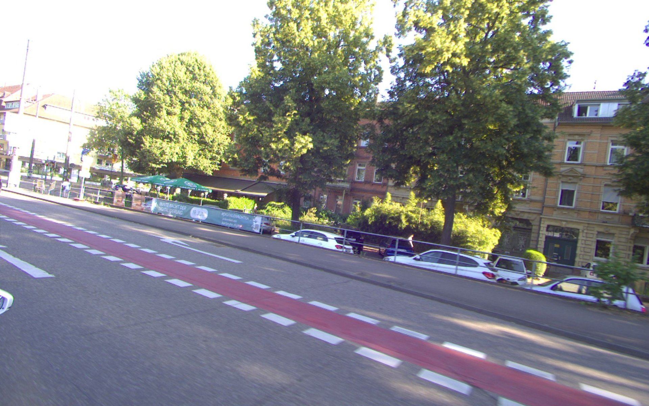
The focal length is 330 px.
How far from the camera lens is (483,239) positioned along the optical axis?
23.6 m

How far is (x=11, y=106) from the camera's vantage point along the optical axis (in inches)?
2650

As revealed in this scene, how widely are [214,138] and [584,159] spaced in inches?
1462

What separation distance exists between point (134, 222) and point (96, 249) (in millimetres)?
7479

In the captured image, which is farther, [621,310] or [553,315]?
[621,310]

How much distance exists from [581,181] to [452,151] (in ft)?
58.4

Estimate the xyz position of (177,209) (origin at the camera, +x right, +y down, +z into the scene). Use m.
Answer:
(-7.67, -0.13, 17.27)

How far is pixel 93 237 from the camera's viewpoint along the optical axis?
29.9 feet

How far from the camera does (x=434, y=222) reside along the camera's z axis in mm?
25160

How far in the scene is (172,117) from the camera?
37212mm

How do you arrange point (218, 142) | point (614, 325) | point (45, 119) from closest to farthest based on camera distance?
point (614, 325) → point (218, 142) → point (45, 119)

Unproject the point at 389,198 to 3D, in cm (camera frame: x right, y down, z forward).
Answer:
(523, -108, 2742)

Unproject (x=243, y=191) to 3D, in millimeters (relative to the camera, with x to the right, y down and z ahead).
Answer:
(-9800, -2361, 39840)

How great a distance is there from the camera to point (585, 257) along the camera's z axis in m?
26.0

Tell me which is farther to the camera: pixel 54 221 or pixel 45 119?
pixel 45 119

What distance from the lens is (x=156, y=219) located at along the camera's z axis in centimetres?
1592

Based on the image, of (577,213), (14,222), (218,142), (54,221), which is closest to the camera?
(14,222)

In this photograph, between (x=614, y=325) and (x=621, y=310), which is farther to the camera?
(x=621, y=310)

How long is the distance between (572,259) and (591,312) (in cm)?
2326

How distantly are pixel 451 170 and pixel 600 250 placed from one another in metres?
19.8

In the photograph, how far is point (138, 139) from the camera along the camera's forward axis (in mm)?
37723

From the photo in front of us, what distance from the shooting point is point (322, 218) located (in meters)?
34.7

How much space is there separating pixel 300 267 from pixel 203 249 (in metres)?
3.06
